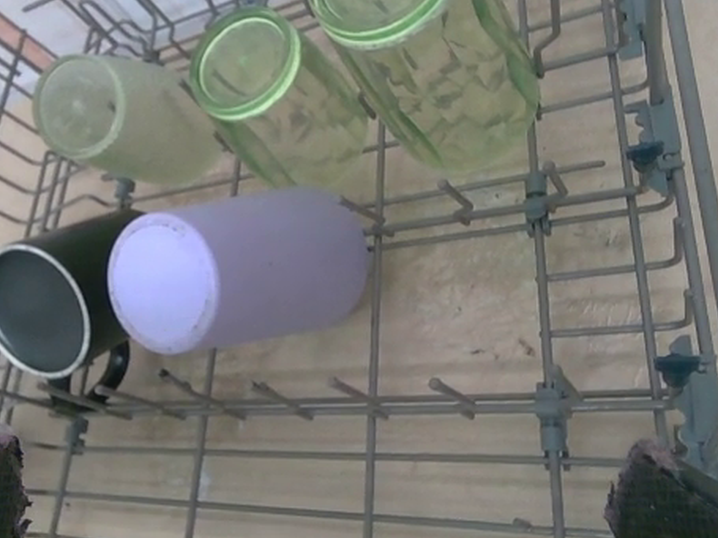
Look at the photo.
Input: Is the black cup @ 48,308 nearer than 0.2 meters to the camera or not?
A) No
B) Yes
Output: A)
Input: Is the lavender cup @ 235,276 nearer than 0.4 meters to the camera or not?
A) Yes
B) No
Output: A)
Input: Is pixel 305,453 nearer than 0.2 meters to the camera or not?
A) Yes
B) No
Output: B)
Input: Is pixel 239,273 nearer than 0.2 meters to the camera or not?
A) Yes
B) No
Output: B)
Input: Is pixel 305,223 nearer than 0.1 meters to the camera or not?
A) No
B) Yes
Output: A)
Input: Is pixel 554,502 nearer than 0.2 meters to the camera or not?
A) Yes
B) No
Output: B)
